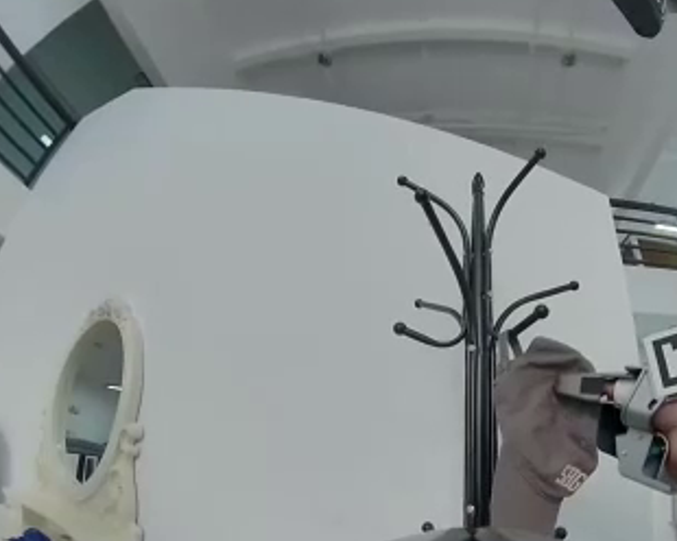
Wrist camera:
Farther one, the spot at [260, 153] or the spot at [398, 256]? Answer: The spot at [260, 153].
Pick the farther one: the spot at [647, 223] or the spot at [326, 123]. Answer: The spot at [647, 223].
Okay, the spot at [643, 116] versus the spot at [217, 382]: which one's closer to the camera? Answer: The spot at [217, 382].
Estimate depth: the spot at [656, 254]. A rough figure will do. Don't use digits. Answer: Two hundred nineteen centimetres.
Work out how far the spot at [656, 254] is from the spot at [260, 153]. A rough figure will do. Don't use digits. Answer: Three hundred twenty-nine centimetres.
